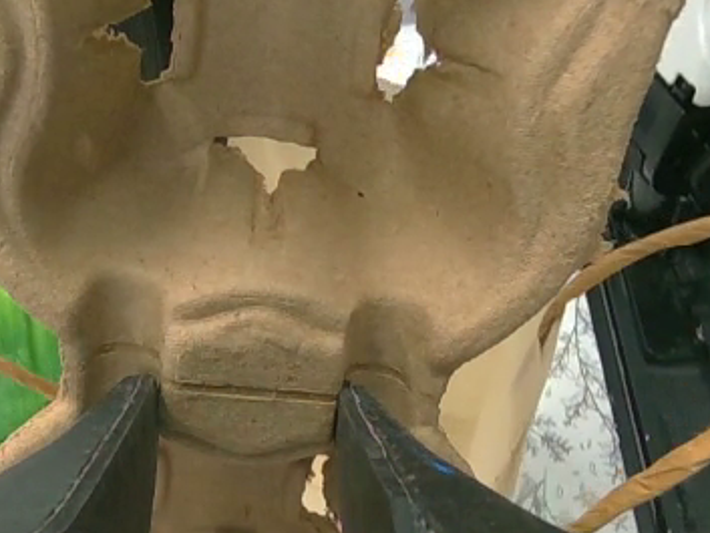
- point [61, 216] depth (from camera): 13 centimeters
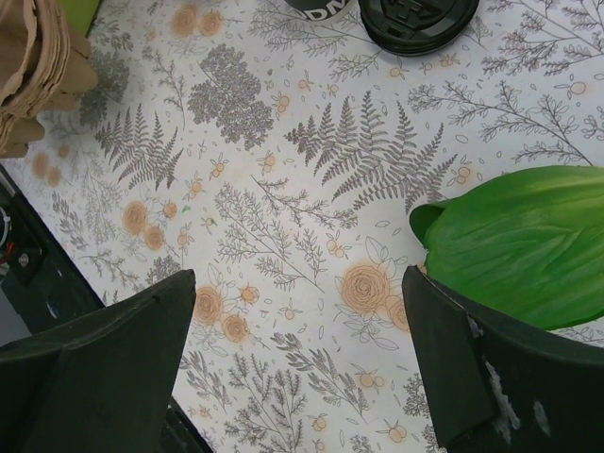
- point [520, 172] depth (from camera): 23 centimeters
